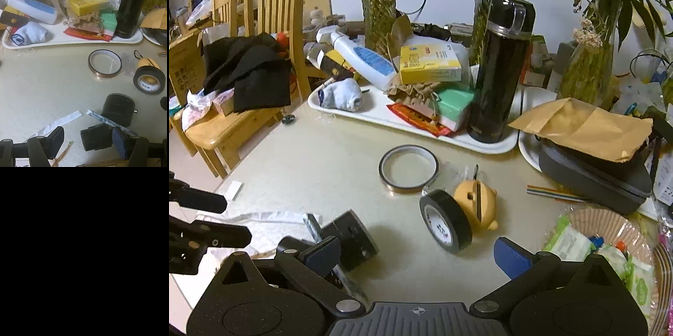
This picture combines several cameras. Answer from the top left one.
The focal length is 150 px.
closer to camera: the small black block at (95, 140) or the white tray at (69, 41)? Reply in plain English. Of the small black block at (95, 140) and the white tray at (69, 41), nearest the camera position is the small black block.
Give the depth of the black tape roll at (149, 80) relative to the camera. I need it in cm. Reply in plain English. The range from the camera to the black tape roll at (149, 80) is 32.4 cm.
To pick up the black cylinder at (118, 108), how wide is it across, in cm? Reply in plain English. The estimated width of the black cylinder at (118, 108) is 5.7 cm.
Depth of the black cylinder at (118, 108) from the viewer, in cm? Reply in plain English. Along the camera's viewing axis, the black cylinder at (118, 108) is 25.4 cm out.
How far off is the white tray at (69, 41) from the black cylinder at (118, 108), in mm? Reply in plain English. The segment joining the black cylinder at (118, 108) and the white tray at (69, 41) has a length of 234 mm.
